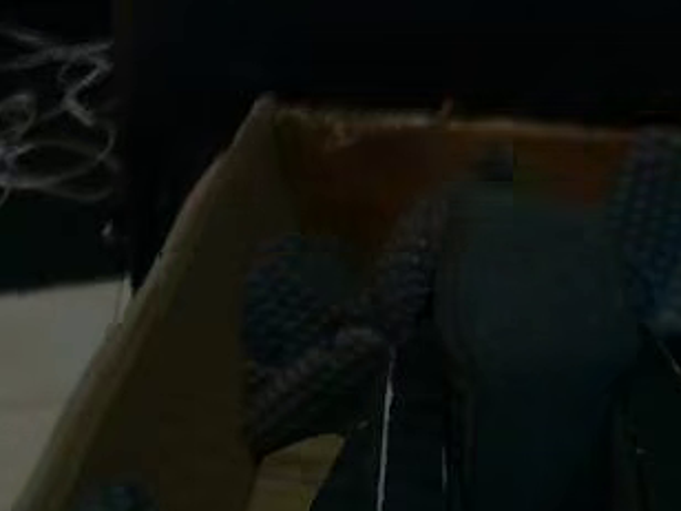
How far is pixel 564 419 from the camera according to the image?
7.6 centimetres

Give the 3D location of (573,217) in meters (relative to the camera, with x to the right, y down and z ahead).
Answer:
(0.025, -0.004, 0.095)

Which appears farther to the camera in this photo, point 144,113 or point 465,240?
point 144,113

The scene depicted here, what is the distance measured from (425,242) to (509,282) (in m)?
0.026

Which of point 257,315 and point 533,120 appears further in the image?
point 533,120

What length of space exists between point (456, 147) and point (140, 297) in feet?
0.650

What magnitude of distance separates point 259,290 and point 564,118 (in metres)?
0.408

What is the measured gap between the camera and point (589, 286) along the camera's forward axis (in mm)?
83

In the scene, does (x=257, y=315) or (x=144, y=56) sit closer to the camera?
(x=257, y=315)

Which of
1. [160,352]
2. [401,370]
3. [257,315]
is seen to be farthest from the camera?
[160,352]

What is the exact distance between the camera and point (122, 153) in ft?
1.884

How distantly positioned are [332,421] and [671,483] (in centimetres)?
5.5

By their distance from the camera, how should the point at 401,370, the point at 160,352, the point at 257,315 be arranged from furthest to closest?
the point at 160,352
the point at 257,315
the point at 401,370

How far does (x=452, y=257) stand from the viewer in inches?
3.58

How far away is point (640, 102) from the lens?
0.498 metres

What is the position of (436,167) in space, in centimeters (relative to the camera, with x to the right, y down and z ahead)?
(5.8, -5.3, 53.3)

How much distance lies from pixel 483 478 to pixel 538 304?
0.017 metres

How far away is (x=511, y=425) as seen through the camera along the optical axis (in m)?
0.076

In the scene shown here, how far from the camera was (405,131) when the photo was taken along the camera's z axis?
520 millimetres

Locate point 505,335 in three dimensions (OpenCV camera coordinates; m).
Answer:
(0.015, 0.007, 0.079)

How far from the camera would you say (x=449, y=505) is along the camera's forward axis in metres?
0.069

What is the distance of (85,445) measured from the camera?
0.390m

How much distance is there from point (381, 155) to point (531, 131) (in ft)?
0.299
